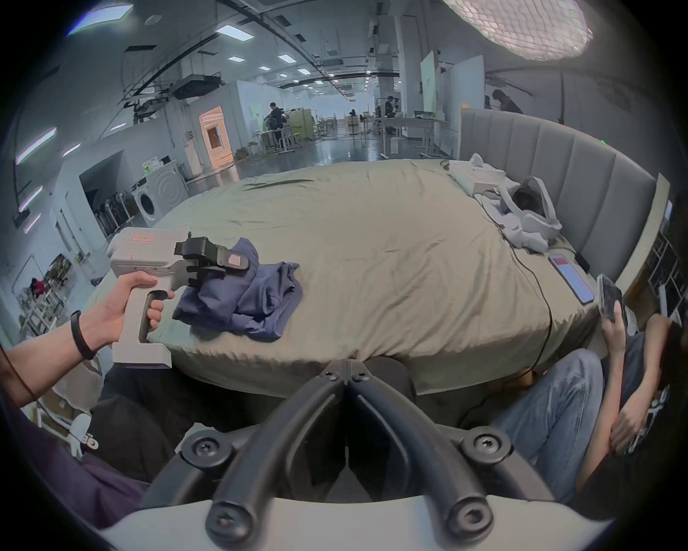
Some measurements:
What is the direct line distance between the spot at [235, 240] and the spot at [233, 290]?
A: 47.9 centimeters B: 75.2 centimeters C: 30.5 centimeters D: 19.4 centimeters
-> C
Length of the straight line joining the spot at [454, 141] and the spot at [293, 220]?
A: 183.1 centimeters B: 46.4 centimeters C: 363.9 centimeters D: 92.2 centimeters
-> C
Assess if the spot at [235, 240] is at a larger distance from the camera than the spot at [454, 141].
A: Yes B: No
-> B
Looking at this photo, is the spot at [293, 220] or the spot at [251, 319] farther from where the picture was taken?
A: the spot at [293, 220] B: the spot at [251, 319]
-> A
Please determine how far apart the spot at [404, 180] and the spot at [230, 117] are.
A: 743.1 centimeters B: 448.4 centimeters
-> A
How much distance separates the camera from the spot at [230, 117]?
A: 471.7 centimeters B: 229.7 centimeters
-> A
